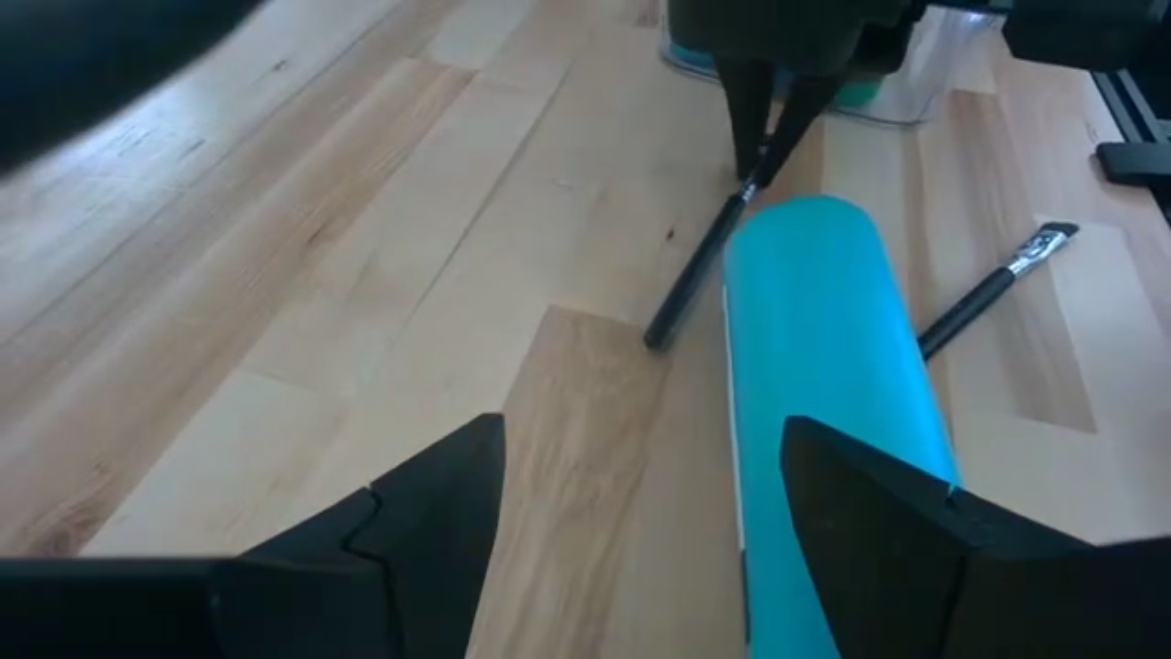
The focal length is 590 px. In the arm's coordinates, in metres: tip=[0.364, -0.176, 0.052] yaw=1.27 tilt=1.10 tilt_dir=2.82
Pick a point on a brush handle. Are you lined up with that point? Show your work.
Brush handle: pixel (998, 282)
Where the gripper would land if it went straight down: (618, 563)
Offset right in the picture ≈ 0.142 m
Offset up in the picture ≈ 0.102 m
Picture right, in the arm's axes = (cos(yaw), sin(yaw)) = (cos(1.27), sin(1.27)) = (0.296, 0.955)
Picture up, in the arm's axes = (-sin(yaw), cos(yaw)) = (-0.955, 0.296)
Move = offset right × picture right + offset up × picture up = 0.142 × (0.296, 0.955) + 0.102 × (-0.955, 0.296) = (-0.055, 0.166) m
Target = tip + move = (0.364, -0.176) + (-0.055, 0.166) = (0.309, -0.010) m
Distance to move = √((-0.055)² + 0.166²) = 0.175 m
Lined up (within 0.02 m)? 0.175 ≥ 0.02, so no
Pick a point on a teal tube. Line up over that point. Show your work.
Teal tube: pixel (824, 348)
Where the gripper would land if it went straight down: (618, 563)
Offset right in the picture ≈ 0.047 m
Offset up in the picture ≈ 0.034 m
Picture right, in the arm's axes = (cos(yaw), sin(yaw)) = (cos(1.27), sin(1.27)) = (0.296, 0.955)
Picture up, in the arm's axes = (-sin(yaw), cos(yaw)) = (-0.955, 0.296)
Move = offset right × picture right + offset up × picture up = 0.047 × (0.296, 0.955) + 0.034 × (-0.955, 0.296) = (-0.019, 0.055) m
Target = tip + move = (0.364, -0.176) + (-0.019, 0.055) = (0.345, -0.121) m
Distance to move = √((-0.019)² + 0.055²) = 0.058 m
Lined up to begin with (within 0.02 m)? 0.058 ≥ 0.02, so no
